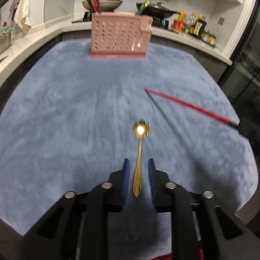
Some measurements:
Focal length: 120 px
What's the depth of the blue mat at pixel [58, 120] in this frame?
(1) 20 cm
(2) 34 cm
(1)
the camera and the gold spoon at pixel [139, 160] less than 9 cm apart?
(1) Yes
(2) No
(2)
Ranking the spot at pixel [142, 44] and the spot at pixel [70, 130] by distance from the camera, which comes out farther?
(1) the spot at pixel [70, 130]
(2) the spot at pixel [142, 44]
(2)
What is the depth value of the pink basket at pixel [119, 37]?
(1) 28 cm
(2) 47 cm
(1)
